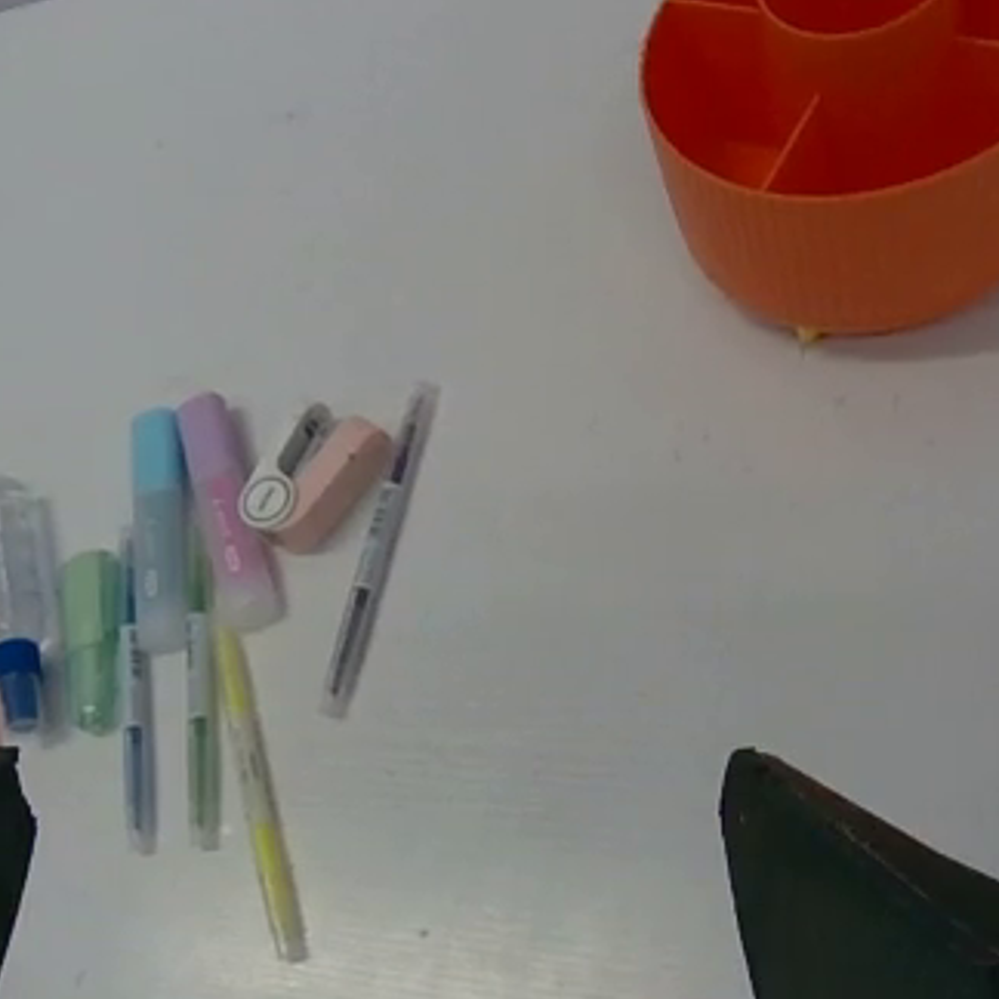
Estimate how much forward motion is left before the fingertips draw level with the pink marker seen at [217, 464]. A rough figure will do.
Around 0.32 metres.

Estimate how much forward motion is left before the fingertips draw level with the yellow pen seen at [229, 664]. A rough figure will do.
Around 0.23 metres.

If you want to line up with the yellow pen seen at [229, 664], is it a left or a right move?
Left.

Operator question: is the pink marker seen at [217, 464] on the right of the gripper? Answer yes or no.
No.

